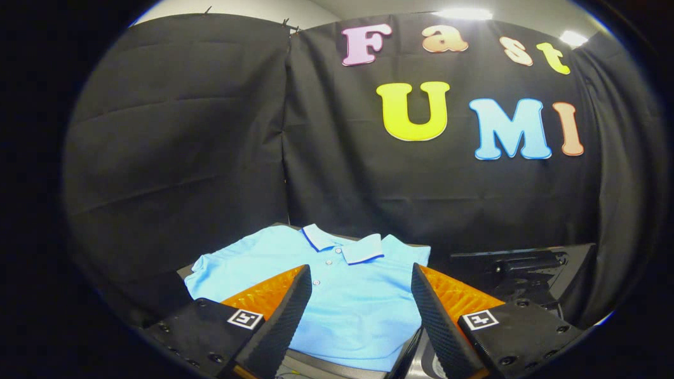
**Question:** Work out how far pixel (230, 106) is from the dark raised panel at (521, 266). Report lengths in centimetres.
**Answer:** 108.5 centimeters

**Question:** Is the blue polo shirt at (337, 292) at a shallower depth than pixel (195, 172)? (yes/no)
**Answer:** yes

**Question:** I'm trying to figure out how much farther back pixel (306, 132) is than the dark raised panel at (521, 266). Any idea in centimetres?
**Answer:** 67.3 centimeters

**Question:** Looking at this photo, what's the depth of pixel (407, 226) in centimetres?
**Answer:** 86.7 centimeters

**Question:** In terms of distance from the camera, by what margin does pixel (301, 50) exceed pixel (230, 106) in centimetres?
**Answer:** 12.6 centimeters

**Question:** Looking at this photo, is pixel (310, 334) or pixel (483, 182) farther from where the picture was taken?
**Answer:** pixel (483, 182)

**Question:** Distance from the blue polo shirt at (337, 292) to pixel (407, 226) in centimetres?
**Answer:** 71.4 centimeters

